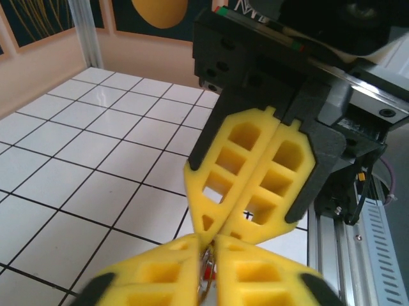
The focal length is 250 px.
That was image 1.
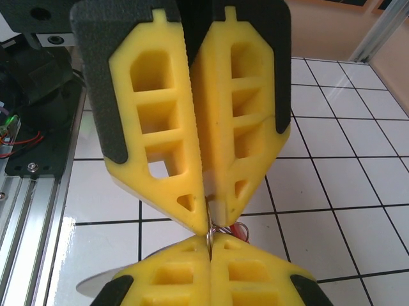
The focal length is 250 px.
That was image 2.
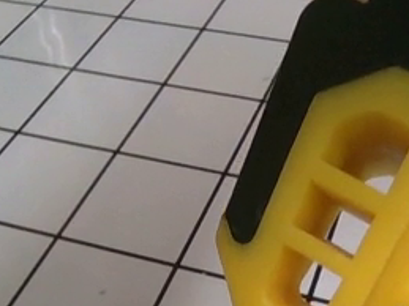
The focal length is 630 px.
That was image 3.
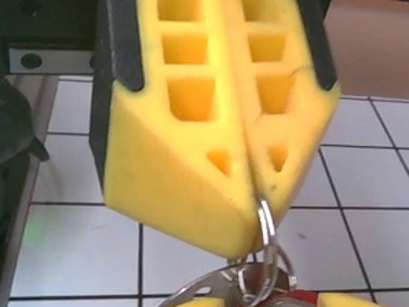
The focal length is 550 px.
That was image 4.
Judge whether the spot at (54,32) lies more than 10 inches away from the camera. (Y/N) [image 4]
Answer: N
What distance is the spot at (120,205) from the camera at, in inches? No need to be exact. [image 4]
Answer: about 5 inches
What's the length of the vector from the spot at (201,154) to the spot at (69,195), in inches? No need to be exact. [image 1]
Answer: about 16 inches
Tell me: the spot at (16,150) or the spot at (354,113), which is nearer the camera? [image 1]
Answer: the spot at (354,113)
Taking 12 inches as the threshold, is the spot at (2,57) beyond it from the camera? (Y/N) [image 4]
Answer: N
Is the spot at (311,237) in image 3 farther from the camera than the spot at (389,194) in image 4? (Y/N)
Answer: N
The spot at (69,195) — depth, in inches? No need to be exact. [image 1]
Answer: about 17 inches
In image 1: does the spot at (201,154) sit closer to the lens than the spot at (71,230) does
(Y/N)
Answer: Y
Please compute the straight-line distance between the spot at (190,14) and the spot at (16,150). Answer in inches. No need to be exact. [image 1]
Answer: about 22 inches
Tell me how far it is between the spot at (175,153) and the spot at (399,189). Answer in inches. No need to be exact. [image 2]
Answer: about 21 inches
